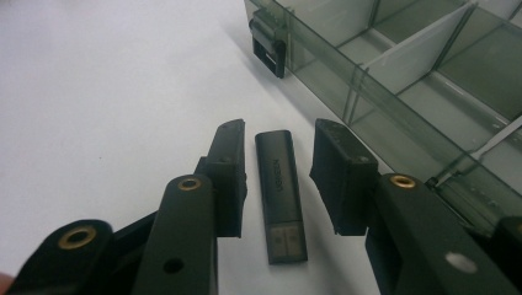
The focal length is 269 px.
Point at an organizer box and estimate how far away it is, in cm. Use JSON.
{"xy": [394, 79], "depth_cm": 12.6}
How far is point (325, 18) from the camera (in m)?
0.14
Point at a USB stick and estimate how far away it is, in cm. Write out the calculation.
Pixel: (281, 197)
Endpoints: (272, 132), (288, 264)
Size in pixels = sqrt((288 - 272)^2 + (264 - 132)^2) = 133 px
Real size ≈ 6.0 cm
Depth = focal length * real size / size in pixels = 269 * 6.0 / 133 = 12.1 cm
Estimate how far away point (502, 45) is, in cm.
11.3
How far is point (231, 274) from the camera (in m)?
0.11
